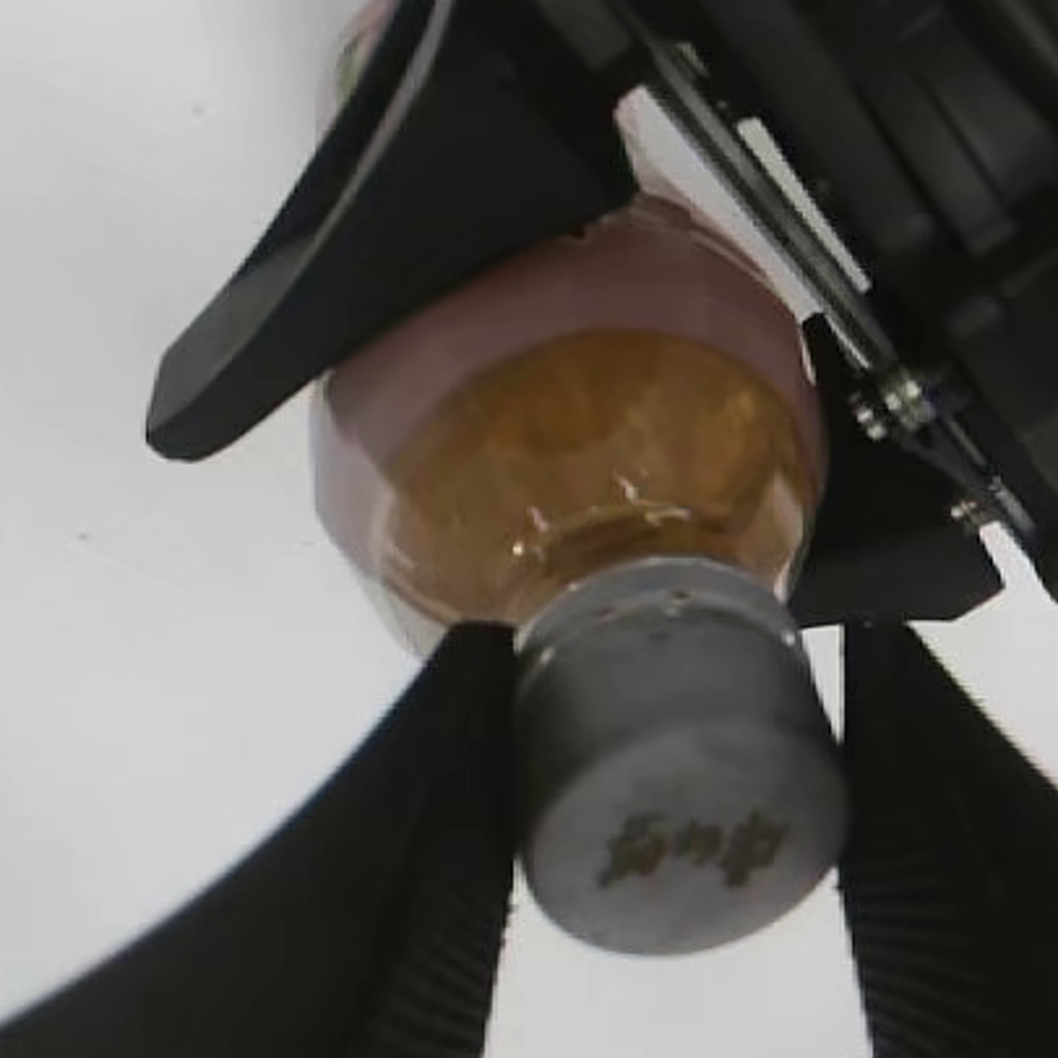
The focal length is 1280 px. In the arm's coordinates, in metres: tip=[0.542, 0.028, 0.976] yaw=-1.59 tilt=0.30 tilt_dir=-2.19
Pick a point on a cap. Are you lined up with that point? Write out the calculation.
Cap: at (681, 777)
Spot straight below the gripper: (684, 726)
Offset right in the image ≈ -0.005 m
Offset up in the image ≈ 0.009 m (measured parallel to the ground, though from here the point appears below the landing spot)
Image right, in the arm's axes = (cos(yaw), sin(yaw)) = (cos(-1.59), sin(-1.59)) = (-0.019, -1.000)
Image up, in the arm's axes = (-sin(yaw), cos(yaw)) = (1.000, -0.019)
Move = offset right × image right + offset up × image up = -0.005 × (-0.019, -1.000) + 0.009 × (1.000, -0.019) = (0.009, 0.005) m
Target = tip + move = (0.542, 0.028) + (0.009, 0.005) = (0.551, 0.033) m
Length of the move = √(0.009² + 0.005²) = 0.010 m
Lined up (within 0.02 m)? 0.010 < 0.02, so yes
